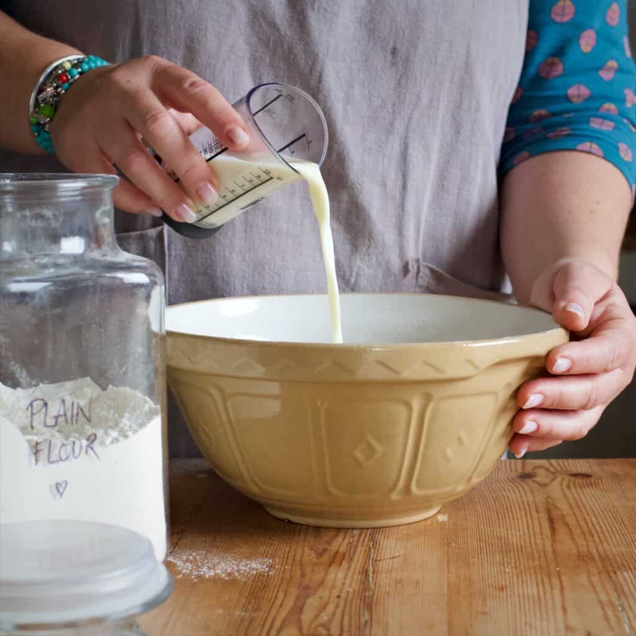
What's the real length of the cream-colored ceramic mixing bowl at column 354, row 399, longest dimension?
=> 24.3 cm
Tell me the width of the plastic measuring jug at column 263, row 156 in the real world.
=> 7.2 cm
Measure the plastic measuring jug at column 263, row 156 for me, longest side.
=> 13.2 cm
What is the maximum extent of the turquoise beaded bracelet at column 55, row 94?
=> 6.9 cm
